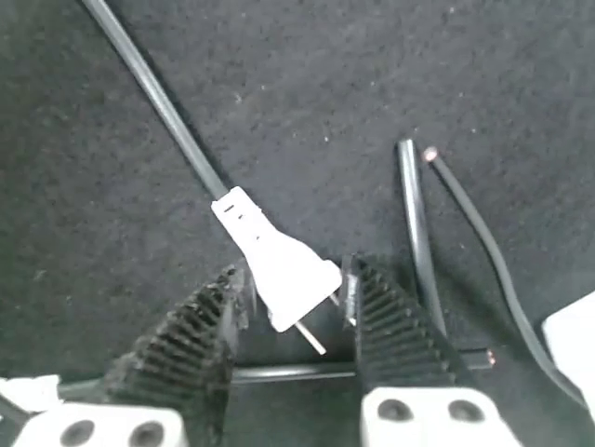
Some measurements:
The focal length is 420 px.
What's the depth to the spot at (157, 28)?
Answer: 10.4 cm
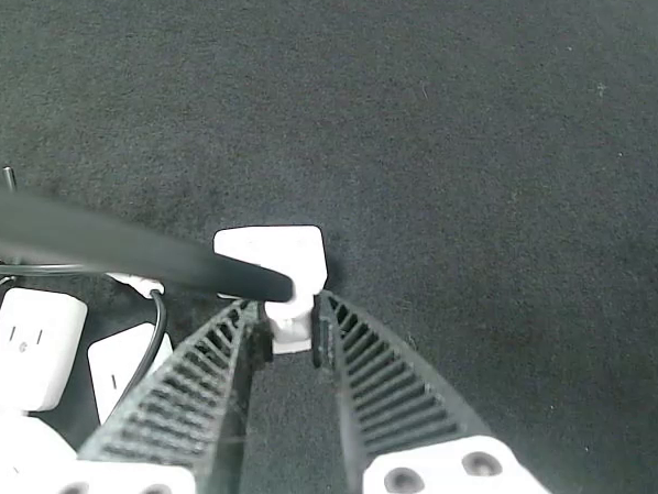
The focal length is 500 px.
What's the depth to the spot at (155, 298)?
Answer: 22.0 cm
